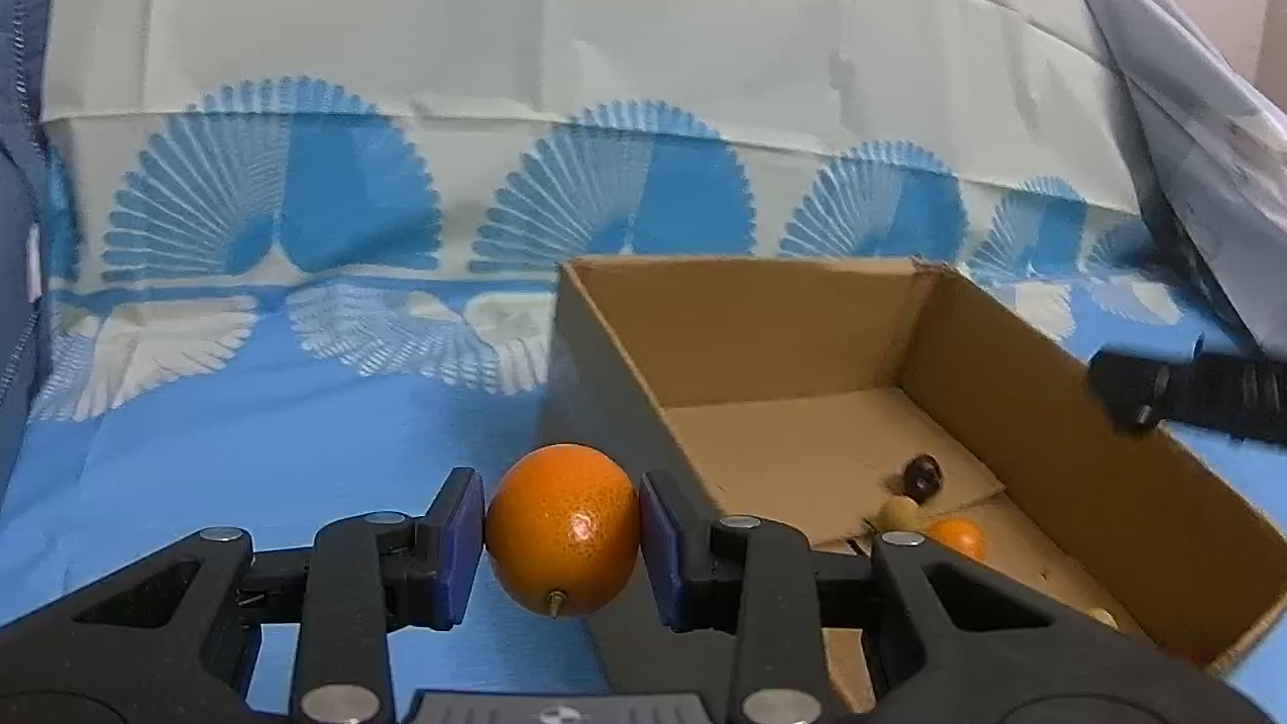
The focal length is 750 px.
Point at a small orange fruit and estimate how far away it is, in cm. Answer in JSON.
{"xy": [561, 516], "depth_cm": 13.9}
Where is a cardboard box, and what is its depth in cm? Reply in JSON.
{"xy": [785, 389], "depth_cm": 49.8}
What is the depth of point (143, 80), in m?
0.48
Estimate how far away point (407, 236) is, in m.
0.59
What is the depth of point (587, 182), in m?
0.63
